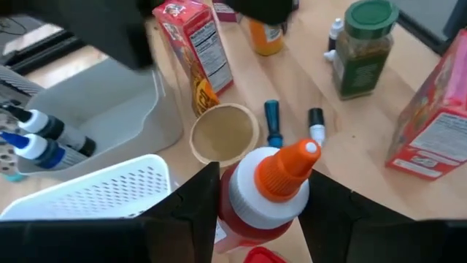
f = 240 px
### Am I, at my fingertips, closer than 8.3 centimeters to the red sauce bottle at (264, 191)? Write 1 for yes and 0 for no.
1

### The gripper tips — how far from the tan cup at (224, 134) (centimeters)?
9.3

